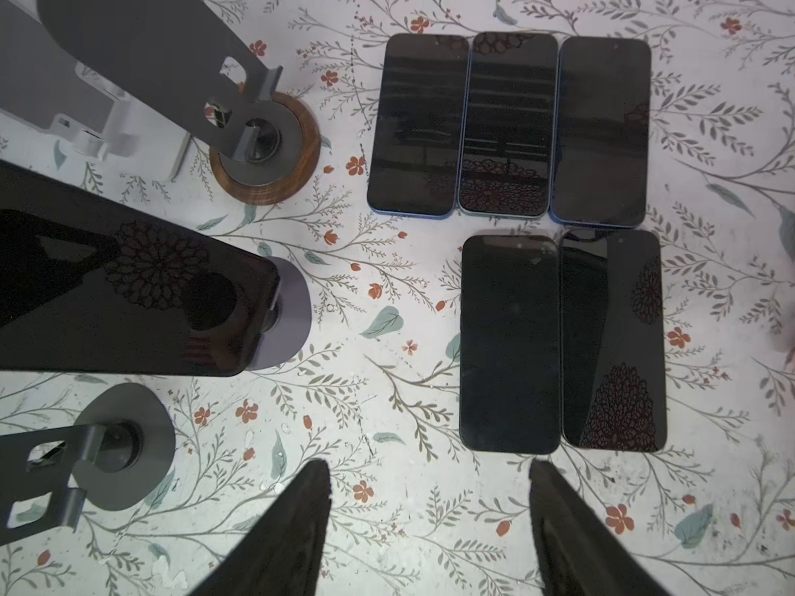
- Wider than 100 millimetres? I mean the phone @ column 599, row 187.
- No
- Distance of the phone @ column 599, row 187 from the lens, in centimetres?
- Estimated at 25.6 centimetres.
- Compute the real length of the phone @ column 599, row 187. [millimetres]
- 147 millimetres end to end.
